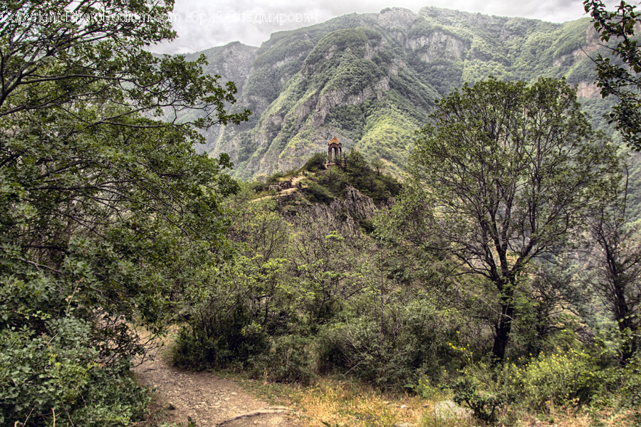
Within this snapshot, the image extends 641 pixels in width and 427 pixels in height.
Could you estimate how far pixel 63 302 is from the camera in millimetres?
3719

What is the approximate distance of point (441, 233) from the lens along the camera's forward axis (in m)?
10.7

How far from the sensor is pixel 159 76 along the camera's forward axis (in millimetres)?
5230

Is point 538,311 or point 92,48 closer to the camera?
point 92,48

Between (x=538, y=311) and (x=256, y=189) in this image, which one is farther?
(x=256, y=189)

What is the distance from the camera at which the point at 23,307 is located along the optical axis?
317 cm

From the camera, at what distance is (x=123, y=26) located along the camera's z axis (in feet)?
16.8

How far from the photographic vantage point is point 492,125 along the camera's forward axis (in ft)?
35.5

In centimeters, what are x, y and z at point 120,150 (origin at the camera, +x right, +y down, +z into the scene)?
(-317, -100, 448)

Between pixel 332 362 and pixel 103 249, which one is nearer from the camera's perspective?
pixel 103 249

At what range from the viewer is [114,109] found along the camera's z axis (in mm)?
10125

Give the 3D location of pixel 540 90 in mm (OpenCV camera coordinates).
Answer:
(7828, -4402, 10047)

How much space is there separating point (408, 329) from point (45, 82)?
11.3 meters

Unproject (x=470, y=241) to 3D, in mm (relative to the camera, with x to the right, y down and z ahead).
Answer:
(5536, 1039, 10414)

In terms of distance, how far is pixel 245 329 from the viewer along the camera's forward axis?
962 cm

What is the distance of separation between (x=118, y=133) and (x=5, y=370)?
4242mm

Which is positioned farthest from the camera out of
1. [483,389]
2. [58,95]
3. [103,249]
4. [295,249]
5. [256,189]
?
[256,189]

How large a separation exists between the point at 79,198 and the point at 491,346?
1409 cm

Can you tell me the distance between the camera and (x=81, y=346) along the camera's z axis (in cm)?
364

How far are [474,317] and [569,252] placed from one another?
14.0 ft

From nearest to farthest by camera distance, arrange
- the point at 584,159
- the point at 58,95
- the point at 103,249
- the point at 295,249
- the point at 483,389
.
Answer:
the point at 103,249, the point at 58,95, the point at 483,389, the point at 584,159, the point at 295,249

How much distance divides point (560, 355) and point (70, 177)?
12.1 m

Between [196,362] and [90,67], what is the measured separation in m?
8.66
